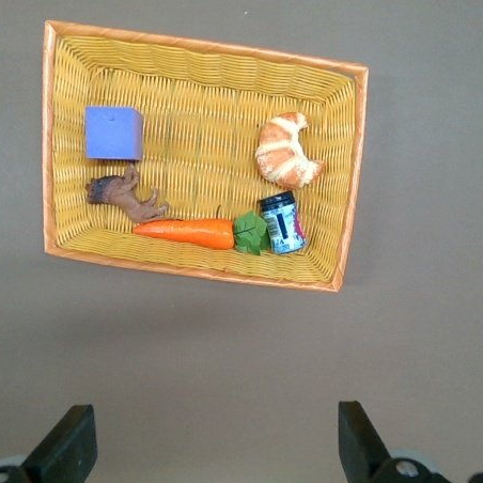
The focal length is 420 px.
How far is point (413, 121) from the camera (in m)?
0.566
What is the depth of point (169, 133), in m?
0.567
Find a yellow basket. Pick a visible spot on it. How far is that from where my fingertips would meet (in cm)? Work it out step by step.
Where the fingertips would meet: pixel (218, 408), depth ≈ 16.4 cm
Yellow basket: pixel (62, 140), depth ≈ 52.6 cm
Ahead = object depth - fingertip depth = 52.6 - 16.4 = 36.2 cm
Right of the fingertips ≈ -22.4 cm
Down from the fingertips ≈ -21.0 cm
Straight-line distance = sqrt(ahead^2 + right^2 + down^2) = sqrt(36.2^2 + (-22.4)^2 + (-21.0)^2) = 47.5 cm
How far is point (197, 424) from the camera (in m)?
0.634
